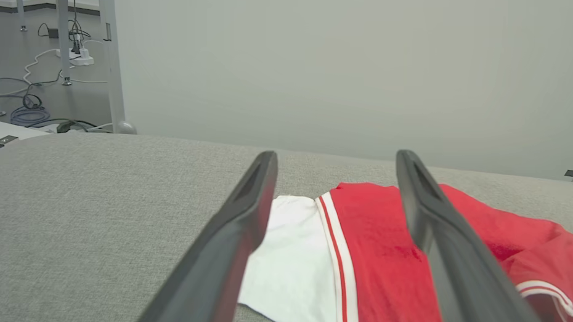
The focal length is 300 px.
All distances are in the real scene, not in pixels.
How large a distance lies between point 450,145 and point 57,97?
59.70 inches

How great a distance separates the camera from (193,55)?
615mm

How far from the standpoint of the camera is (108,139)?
44.5 centimetres

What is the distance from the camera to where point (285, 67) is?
2.021 ft

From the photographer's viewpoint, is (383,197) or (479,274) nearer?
(479,274)

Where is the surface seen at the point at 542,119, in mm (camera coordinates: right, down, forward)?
(621, -98, 645)

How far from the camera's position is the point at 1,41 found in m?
1.85

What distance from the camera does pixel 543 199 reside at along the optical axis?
43.6 cm

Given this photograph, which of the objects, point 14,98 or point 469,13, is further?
point 14,98

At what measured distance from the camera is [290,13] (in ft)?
1.83

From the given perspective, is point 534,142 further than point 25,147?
Yes

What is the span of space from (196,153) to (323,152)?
36.6 centimetres

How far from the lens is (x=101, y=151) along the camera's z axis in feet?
1.35

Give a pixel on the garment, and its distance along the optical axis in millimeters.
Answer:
(373, 260), 268 millimeters

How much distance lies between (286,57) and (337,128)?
200 millimetres

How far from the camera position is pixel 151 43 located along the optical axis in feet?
2.00

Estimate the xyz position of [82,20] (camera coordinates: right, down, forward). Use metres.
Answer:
(-1.672, -1.161, 2.541)

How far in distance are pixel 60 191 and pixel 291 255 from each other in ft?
0.81
